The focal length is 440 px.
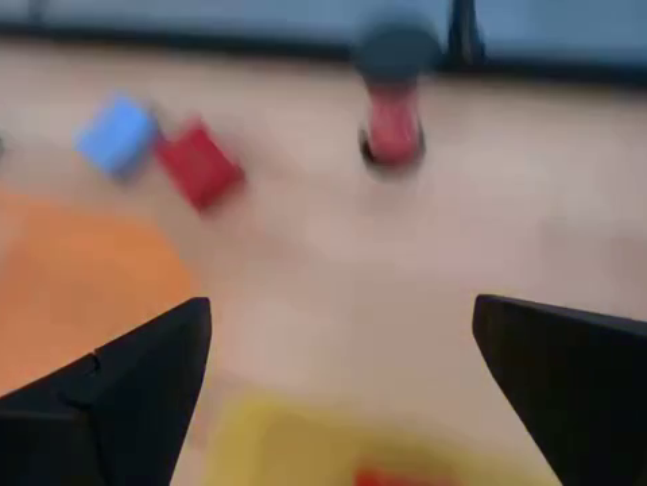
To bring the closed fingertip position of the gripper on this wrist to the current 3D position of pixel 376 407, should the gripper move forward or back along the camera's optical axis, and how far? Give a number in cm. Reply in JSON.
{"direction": "forward", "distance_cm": 15.6}

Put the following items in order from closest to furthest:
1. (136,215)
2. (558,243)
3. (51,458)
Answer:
(51,458), (558,243), (136,215)

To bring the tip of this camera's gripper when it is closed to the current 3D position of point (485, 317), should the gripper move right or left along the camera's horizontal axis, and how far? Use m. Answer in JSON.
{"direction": "right", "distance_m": 0.032}

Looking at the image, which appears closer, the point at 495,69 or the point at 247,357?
the point at 247,357

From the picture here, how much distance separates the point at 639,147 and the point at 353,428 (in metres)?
0.26

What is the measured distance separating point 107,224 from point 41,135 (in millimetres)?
124

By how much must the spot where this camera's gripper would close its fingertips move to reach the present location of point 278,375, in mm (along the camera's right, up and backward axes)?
(-35, -66, -170)

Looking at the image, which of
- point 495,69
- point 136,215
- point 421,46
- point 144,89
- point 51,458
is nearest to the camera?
point 51,458

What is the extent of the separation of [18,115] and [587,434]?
480 millimetres

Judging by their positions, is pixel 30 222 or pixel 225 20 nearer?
pixel 30 222

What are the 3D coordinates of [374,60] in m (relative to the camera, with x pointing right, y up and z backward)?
(0.026, 0.096, -0.232)

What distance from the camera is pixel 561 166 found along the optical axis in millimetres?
301

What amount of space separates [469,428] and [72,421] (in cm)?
24.6

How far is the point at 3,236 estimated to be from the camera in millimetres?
348

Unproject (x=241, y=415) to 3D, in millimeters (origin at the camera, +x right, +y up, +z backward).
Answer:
(-52, -108, -274)

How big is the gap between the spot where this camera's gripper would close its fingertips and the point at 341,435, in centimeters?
18.1

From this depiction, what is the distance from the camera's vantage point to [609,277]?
0.27 meters

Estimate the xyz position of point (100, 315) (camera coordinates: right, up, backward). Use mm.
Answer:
(-162, -52, -310)

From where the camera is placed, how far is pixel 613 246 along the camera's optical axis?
0.28 m

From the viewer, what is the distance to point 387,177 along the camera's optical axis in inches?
12.47

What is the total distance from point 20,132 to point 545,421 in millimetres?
457

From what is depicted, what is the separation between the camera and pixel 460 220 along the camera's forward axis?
0.978 feet

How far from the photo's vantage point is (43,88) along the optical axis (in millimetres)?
399

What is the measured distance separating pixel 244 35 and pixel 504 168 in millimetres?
232

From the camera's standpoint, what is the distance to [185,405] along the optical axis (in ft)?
0.29

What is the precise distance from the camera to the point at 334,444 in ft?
0.86
